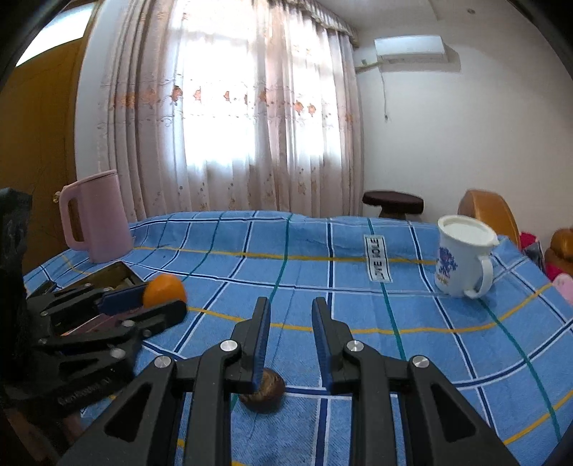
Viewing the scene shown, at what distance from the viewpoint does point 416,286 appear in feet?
0.92

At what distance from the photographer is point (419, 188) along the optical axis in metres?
1.99

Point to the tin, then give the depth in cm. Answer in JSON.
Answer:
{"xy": [107, 276], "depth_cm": 27.8}

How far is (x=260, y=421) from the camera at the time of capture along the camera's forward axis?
0.422 ft

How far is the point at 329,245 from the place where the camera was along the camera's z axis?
0.37m

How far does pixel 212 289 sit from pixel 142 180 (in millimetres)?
978

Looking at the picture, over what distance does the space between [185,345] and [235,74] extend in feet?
4.90

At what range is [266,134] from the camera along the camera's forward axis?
1300 mm

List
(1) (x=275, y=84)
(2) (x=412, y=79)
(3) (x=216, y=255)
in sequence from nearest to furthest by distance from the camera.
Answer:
(3) (x=216, y=255)
(1) (x=275, y=84)
(2) (x=412, y=79)

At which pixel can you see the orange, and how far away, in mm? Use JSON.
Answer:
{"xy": [165, 289], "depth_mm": 138}

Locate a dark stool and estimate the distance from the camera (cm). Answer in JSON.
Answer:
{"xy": [392, 203], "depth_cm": 174.3}

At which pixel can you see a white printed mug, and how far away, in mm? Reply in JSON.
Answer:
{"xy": [462, 262], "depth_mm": 222}

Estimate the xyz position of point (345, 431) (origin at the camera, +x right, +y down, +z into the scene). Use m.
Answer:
(0.041, 0.134, 0.113)

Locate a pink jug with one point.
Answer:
(97, 219)

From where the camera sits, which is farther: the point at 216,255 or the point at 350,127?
the point at 350,127

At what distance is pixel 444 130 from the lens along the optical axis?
1.57m

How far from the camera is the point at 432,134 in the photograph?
66.42 inches

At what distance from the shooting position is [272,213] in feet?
1.43

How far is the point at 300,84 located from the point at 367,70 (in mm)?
1167

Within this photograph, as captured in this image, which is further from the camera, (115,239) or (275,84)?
(275,84)

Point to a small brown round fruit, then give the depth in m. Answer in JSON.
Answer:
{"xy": [267, 391], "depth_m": 0.135}

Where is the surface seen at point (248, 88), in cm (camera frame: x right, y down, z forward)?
(-26.8, -104.3, 116.2)

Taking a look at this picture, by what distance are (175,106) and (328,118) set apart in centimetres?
141.6
